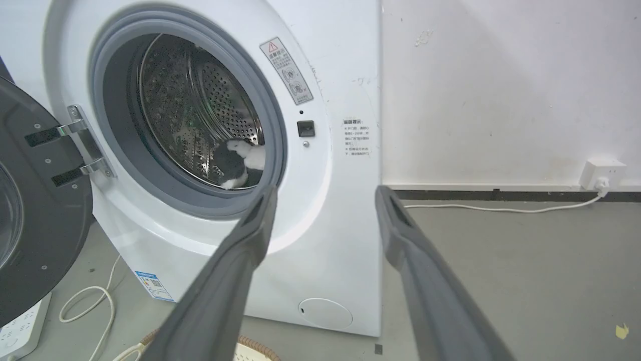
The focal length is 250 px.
Give the depth of the spot at (304, 261) relative to the camera. Report lengths in m. Answer: approx. 0.426 meters
Could you estimate how far the spot at (76, 302) is from the camera, in m? Answer: approx. 0.712 meters
What's the front-to-back distance from the spot at (255, 73) to the dark skirting strip seen at (500, 194), relative to the camera, in m? Answer: approx. 0.522 meters
Taking 0.5 meters as the threshold, is the spot at (291, 83) beyond it from the camera? True or false? Answer: false
So how far away from us is the spot at (548, 295) in this picture, in m? Answer: approx. 0.550 meters
What's the 3D distance the dark skirting strip seen at (500, 194) to the spot at (163, 234), in m? Answer: approx. 1.003 meters
Compare the depth of the spot at (552, 259) and the spot at (163, 234). Which is farther? Answer: the spot at (552, 259)
Judging from the image, how far is the spot at (548, 295) from the spot at (76, 302), in m? Answer: approx. 1.307 meters
